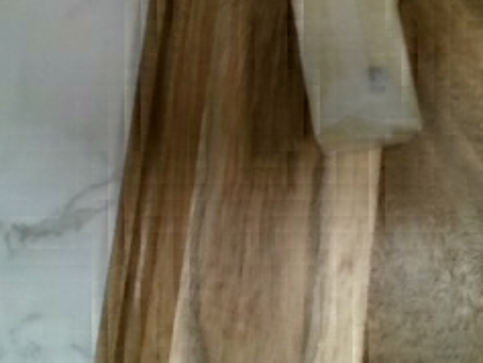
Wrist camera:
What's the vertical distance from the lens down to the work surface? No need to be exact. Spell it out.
twenty-four centimetres

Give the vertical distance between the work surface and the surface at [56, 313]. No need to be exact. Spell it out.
zero centimetres

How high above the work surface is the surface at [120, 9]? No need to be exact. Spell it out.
zero centimetres

